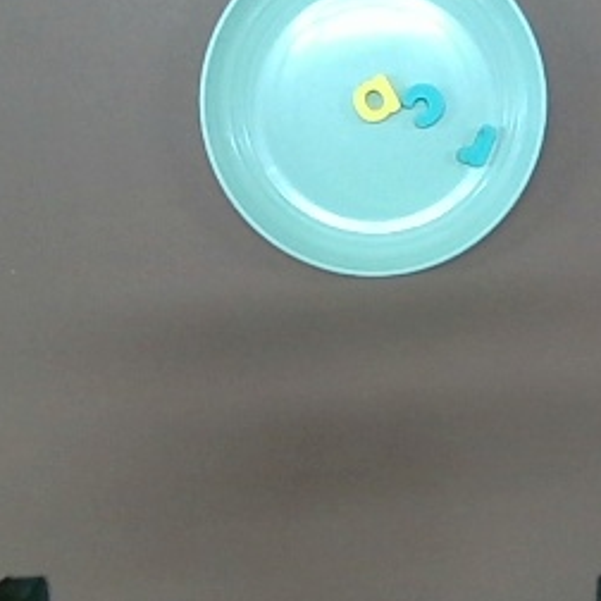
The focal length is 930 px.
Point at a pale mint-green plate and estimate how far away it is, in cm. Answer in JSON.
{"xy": [273, 180], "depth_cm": 54.7}
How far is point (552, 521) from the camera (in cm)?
59.6
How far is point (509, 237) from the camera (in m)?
0.566
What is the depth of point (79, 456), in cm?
58.5
